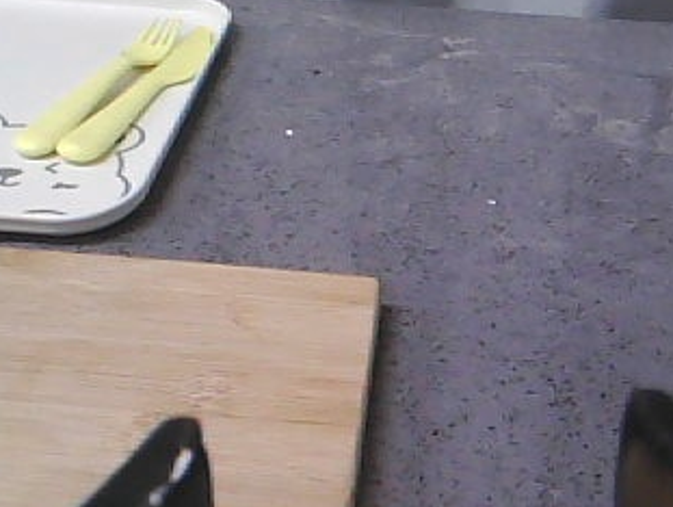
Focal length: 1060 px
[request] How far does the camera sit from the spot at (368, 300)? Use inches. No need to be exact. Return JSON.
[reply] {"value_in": 16}
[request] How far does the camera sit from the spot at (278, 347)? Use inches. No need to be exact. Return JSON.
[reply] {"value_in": 15}
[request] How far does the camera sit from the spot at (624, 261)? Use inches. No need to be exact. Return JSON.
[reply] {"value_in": 18}
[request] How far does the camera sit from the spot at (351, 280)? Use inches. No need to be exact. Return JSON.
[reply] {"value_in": 17}
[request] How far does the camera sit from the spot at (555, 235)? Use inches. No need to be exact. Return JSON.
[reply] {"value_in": 19}
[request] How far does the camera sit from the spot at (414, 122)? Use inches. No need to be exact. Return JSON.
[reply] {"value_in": 23}
